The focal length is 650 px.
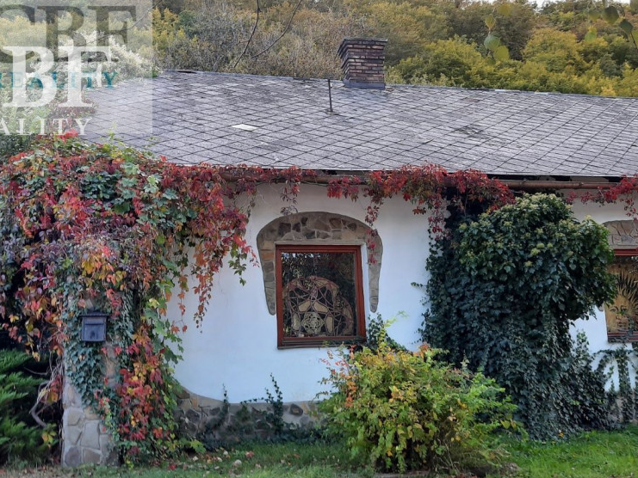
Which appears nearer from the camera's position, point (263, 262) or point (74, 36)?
point (263, 262)

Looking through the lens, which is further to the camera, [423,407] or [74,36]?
[74,36]

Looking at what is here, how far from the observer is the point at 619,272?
845 cm

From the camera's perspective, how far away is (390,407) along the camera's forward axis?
4.95m

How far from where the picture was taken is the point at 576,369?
7562 mm

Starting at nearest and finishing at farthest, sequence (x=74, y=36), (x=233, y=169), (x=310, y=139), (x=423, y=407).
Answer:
1. (x=423, y=407)
2. (x=233, y=169)
3. (x=310, y=139)
4. (x=74, y=36)

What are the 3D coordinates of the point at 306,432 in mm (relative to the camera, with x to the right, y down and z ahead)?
(-139, 2033, 6800)

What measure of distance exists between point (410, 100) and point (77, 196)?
672cm

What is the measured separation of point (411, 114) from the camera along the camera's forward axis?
32.5 ft

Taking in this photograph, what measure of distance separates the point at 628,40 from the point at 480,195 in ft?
13.4

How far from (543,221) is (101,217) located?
4370mm

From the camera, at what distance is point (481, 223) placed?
7.02 meters

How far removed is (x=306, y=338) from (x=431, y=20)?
18614 mm

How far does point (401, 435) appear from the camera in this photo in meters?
4.87

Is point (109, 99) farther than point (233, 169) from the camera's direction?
Yes

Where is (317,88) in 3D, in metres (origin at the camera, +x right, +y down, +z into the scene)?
(-0.03, -2.55, 10.96)

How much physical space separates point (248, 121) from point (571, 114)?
5.64 metres

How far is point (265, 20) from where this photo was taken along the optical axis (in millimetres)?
20384

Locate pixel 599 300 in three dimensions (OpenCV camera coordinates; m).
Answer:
(2.82, 0.62, 6.73)

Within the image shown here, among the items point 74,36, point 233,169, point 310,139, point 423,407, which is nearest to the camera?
point 423,407

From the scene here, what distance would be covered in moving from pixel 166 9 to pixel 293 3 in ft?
18.9

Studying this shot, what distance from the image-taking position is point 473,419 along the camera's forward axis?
519 cm

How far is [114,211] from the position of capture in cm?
565
